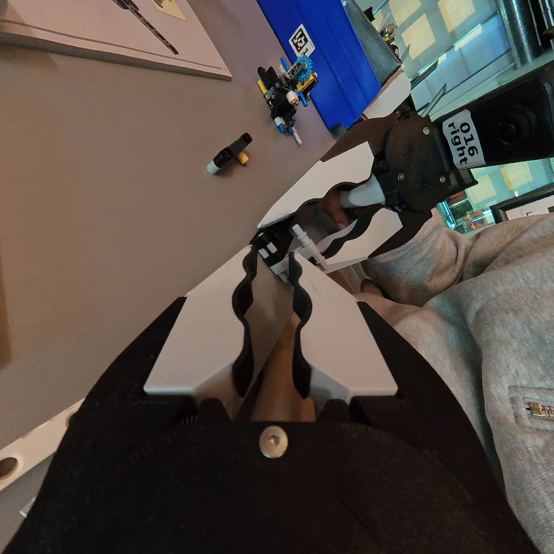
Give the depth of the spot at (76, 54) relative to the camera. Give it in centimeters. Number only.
12.5
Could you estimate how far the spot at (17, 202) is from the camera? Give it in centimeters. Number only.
8.8
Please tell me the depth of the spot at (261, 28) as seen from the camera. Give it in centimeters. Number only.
37.0
